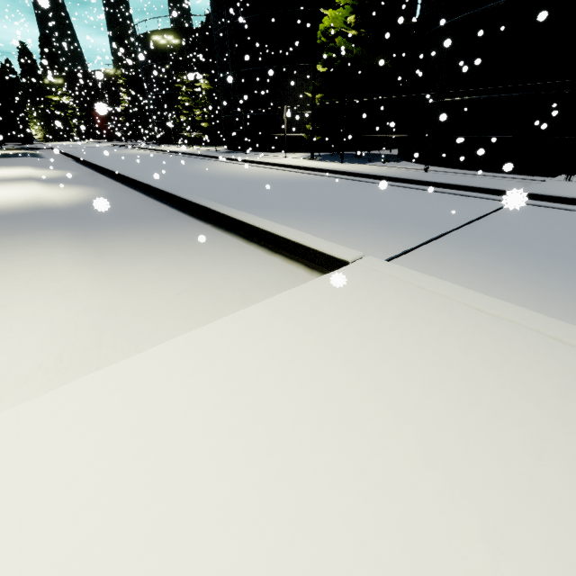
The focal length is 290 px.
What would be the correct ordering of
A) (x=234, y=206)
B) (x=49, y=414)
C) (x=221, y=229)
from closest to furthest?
(x=49, y=414)
(x=221, y=229)
(x=234, y=206)

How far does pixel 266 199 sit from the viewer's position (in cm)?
921

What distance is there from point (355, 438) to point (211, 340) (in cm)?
148

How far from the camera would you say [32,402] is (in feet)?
6.79

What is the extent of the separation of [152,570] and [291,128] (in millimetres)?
26916

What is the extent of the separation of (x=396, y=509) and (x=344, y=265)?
10.6 feet

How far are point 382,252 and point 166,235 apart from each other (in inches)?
192

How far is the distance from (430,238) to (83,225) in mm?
8568

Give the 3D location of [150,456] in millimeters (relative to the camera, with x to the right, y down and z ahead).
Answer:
(-822, 1011, 1725)

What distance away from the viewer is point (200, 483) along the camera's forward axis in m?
1.58

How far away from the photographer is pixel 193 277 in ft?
15.8

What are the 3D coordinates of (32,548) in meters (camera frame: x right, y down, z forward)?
(-1.19, 1.22, 1.35)

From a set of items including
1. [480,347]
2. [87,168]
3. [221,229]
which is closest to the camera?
[480,347]

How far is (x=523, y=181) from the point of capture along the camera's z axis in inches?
428

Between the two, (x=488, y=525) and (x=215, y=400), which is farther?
(x=215, y=400)

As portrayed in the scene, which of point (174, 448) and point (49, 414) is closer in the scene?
point (174, 448)

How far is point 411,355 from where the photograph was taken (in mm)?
2445

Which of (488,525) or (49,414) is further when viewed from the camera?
(49,414)

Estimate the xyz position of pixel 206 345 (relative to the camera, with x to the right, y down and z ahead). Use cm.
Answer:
(-74, 52, 260)

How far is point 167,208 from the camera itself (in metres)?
9.20

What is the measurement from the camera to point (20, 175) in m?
14.4

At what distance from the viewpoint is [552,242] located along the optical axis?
5.50 metres

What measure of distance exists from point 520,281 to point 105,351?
17.9 feet
